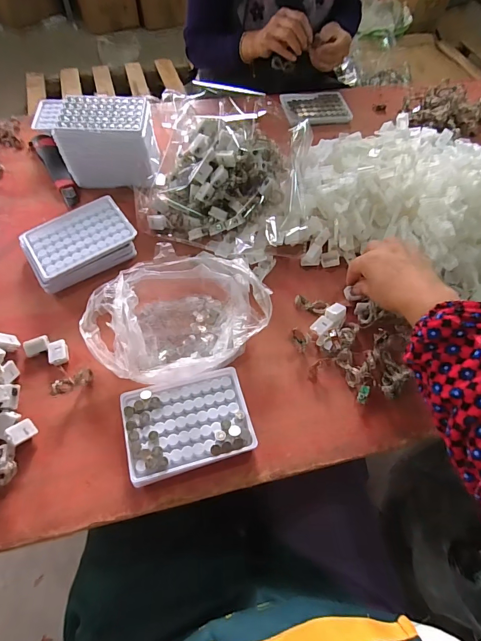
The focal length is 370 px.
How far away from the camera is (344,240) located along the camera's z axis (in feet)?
1.73

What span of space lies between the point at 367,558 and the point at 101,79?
6.143 feet

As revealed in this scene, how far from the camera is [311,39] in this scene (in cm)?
71.7

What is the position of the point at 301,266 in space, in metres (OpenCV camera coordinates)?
(0.089, -0.079, 0.540)

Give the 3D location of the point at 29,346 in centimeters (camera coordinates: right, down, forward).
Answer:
(-25.0, 3.1, 43.7)

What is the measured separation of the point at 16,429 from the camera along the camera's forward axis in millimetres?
380

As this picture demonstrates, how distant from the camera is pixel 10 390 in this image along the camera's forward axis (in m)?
0.40

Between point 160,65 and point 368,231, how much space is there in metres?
1.59

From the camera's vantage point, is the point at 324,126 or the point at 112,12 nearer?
the point at 324,126

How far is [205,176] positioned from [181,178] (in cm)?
3.6

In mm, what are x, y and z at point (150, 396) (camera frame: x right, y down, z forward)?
(-98, 83, 400)

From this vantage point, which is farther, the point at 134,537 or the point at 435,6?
the point at 435,6

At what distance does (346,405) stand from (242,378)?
12.6cm

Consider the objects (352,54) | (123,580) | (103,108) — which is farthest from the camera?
(352,54)

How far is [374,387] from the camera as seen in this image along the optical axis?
0.43m

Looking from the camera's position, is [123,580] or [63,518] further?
[123,580]

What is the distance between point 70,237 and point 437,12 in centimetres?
232.2

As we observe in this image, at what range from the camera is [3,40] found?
1922 mm

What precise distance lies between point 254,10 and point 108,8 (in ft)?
4.96

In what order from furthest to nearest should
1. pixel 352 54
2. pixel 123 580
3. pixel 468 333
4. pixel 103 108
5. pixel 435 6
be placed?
1. pixel 435 6
2. pixel 352 54
3. pixel 103 108
4. pixel 123 580
5. pixel 468 333

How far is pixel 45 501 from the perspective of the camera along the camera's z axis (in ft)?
1.21

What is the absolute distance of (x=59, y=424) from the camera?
40.6 cm

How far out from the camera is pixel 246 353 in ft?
1.51
